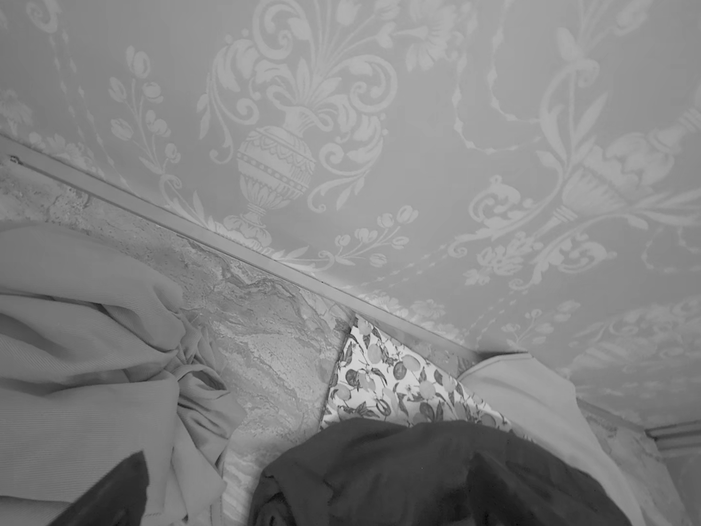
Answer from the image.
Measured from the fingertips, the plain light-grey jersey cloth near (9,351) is 20.1 centimetres away.
